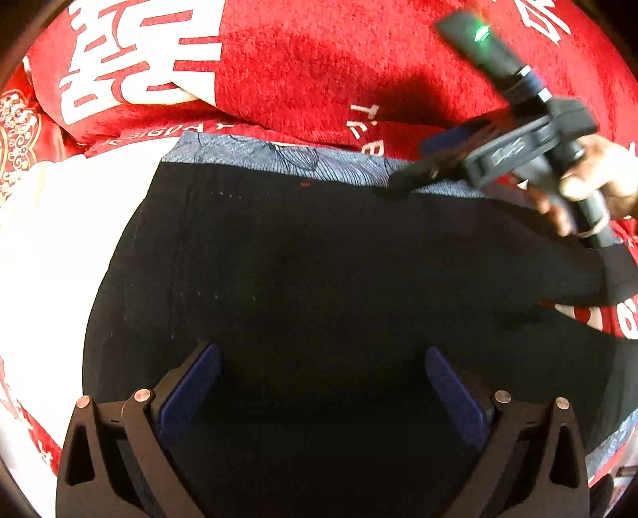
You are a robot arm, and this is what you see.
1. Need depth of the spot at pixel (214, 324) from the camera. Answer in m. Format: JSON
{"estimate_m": 0.123}
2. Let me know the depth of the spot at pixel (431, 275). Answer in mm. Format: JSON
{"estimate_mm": 143}
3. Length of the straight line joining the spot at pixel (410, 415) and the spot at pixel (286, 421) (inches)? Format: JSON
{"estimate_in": 2.5}
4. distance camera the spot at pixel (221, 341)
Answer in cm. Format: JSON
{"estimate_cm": 12.0}
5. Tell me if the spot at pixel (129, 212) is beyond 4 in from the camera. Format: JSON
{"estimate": true}
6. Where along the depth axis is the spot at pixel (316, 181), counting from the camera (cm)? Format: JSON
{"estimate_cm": 18.9}
